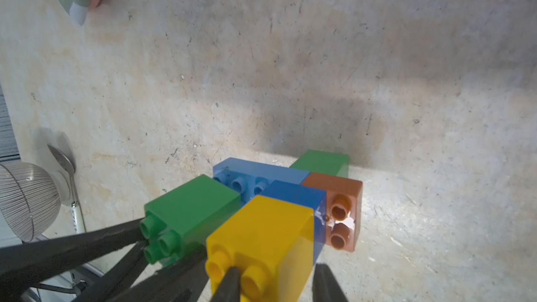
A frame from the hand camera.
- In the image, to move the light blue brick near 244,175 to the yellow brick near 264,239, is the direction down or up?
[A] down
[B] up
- [A] down
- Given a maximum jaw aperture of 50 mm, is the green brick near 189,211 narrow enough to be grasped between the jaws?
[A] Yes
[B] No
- [A] Yes
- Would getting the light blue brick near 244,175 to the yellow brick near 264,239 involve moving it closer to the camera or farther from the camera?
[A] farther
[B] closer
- [B] closer
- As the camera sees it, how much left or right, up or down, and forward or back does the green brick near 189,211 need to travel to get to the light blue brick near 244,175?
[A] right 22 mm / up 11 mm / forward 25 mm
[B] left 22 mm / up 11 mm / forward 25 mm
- [A] right 22 mm / up 11 mm / forward 25 mm
